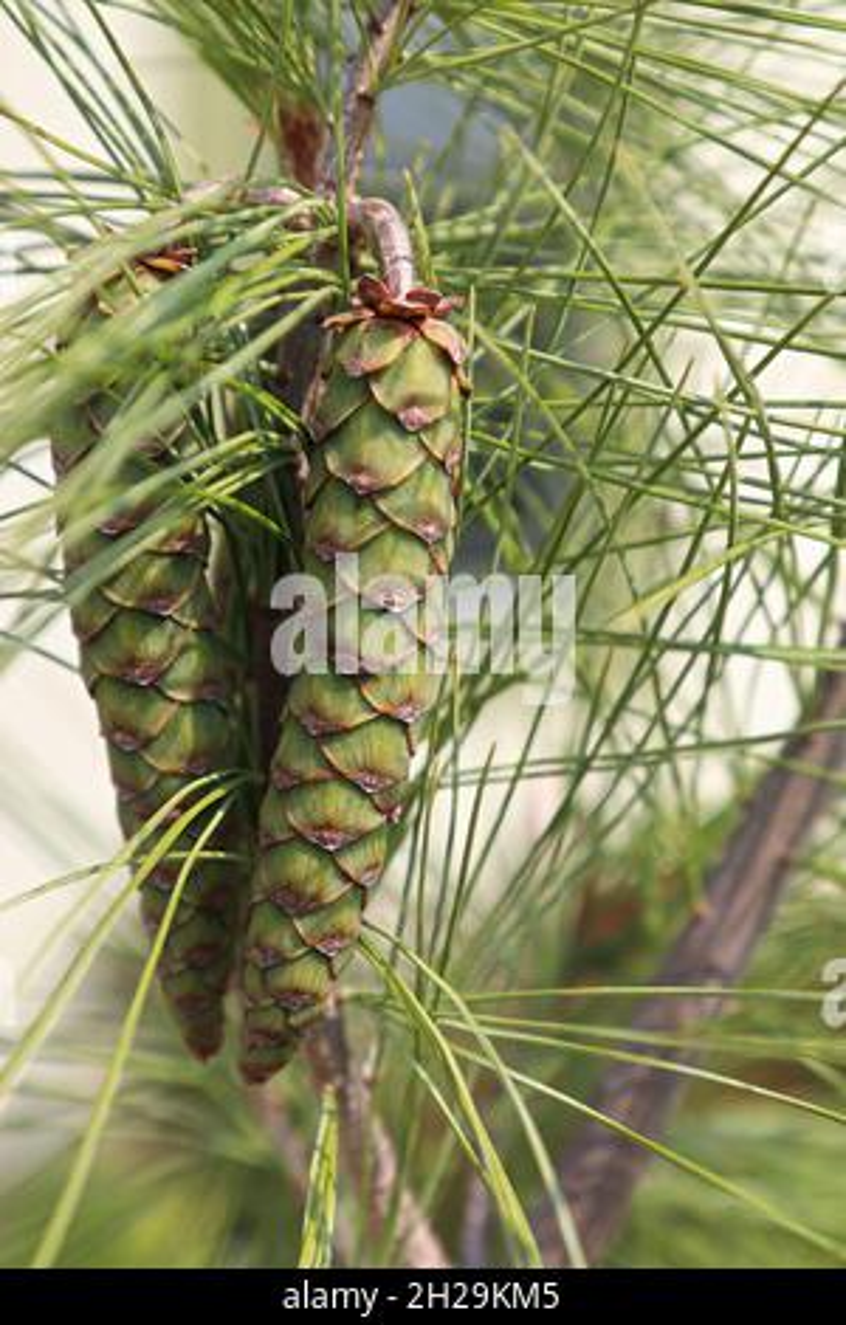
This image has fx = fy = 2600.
Find out if the brown-tipped pine cone seen at (x=368, y=658) is farther than 100 centimeters from the camera
Return JSON.
Answer:
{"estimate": false}
What's the range from the camera to the green pine cone seen at (x=162, y=692)? Measure in cm. Return JSON.
Answer:
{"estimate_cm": 42.9}
Looking at this photo, what's the depth of pixel (x=407, y=458)? Measure in cm. Return JSON.
Answer:
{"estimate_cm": 40.3}
Depth of pixel (x=342, y=883) from the viewer? Measure in cm. Return JSON.
Answer:
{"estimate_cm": 42.8}
Can you tell how far pixel (x=387, y=514) is from the camera? Measure in cm. Return JSON.
Answer:
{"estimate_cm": 40.5}
What is the depth value of pixel (x=289, y=979)? Measure in cm. Return JSON.
Answer:
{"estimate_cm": 43.4}
Measure the brown-tipped pine cone seen at (x=368, y=658) to the green pine cone seen at (x=162, y=692), straight line. Measure in cm. Return JSON.
Answer:
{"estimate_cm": 3.8}
